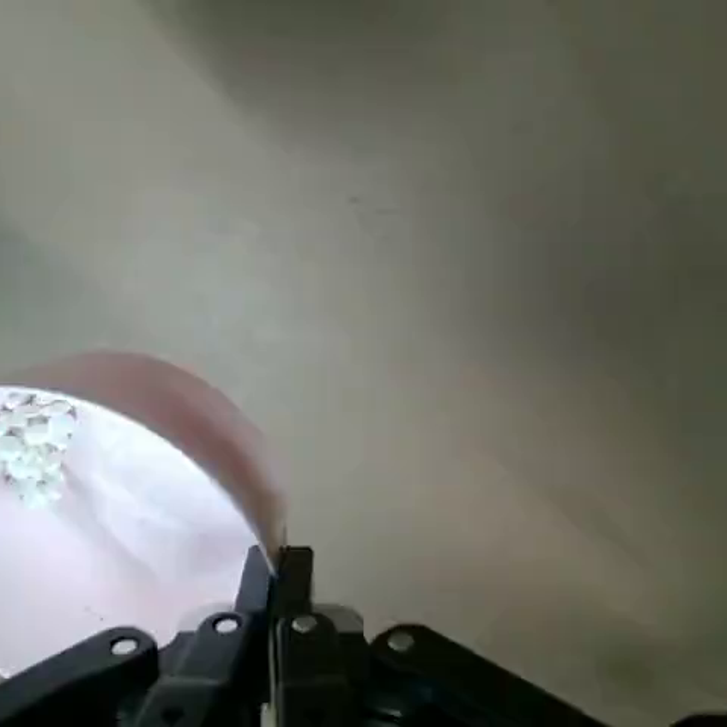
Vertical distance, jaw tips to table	195 millimeters.
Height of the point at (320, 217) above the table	0 millimeters.
